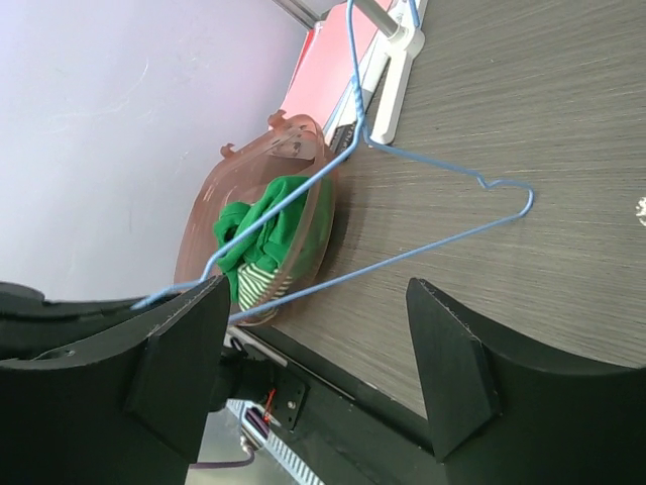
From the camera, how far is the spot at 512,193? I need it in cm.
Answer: That's 42.2 cm.
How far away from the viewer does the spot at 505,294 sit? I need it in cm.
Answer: The spot at 505,294 sits about 39.3 cm away.
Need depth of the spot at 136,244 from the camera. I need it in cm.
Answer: Maybe 79.0 cm.
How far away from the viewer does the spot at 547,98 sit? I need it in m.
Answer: Roughly 0.426 m.
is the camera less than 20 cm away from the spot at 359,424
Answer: no
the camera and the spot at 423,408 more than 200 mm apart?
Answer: yes
